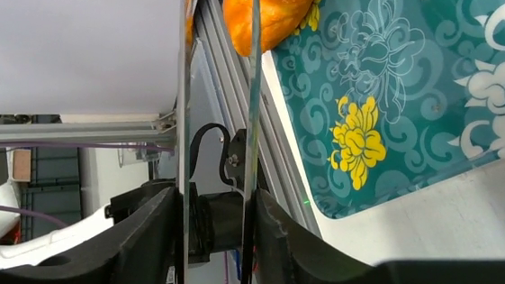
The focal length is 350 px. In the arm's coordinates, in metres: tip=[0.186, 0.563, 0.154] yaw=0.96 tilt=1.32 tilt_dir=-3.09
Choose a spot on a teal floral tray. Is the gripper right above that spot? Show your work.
Teal floral tray: at (397, 69)
Where the gripper would land: (407, 186)
Offset right in the picture ≈ -0.016 m
Offset up in the picture ≈ 0.068 m
Picture right, in the arm's axes = (cos(yaw), sin(yaw)) = (cos(0.96), sin(0.96)) = (0.574, 0.819)
Picture up, in the arm's axes = (-sin(yaw), cos(yaw)) = (-0.819, 0.574)
Move = offset right × picture right + offset up × picture up = -0.016 × (0.574, 0.819) + 0.068 × (-0.819, 0.574) = (-0.065, 0.026) m
New position = tip + move = (0.186, 0.563) + (-0.065, 0.026) = (0.121, 0.589) m
Distance to move = √((-0.065)² + 0.026²) = 0.070 m
Lined up (within 0.02 m)? 0.070 ≥ 0.02, so no
